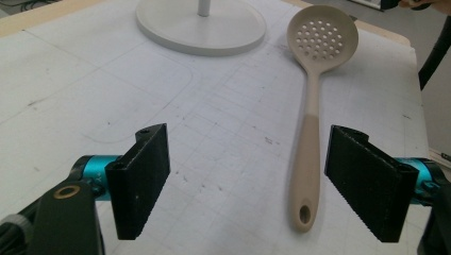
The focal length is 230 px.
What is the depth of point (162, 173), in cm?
10.0
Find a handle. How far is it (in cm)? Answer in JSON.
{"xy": [304, 185], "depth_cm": 19.0}
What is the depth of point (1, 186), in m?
0.168
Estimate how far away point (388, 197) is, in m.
0.070
